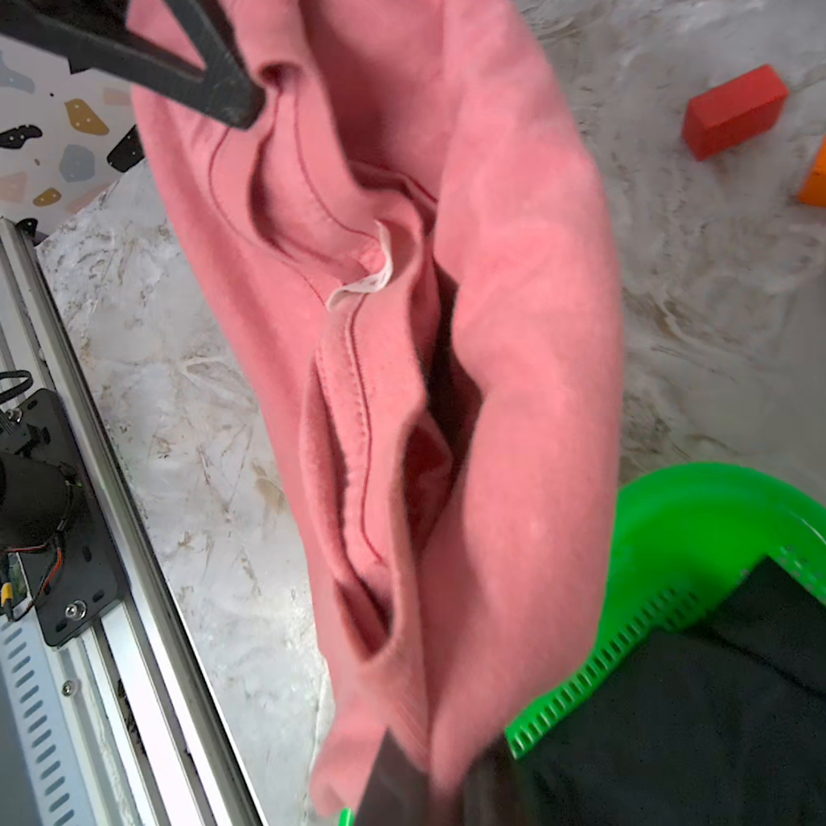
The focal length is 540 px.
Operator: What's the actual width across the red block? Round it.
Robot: 4 centimetres
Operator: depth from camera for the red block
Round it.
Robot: 37 centimetres
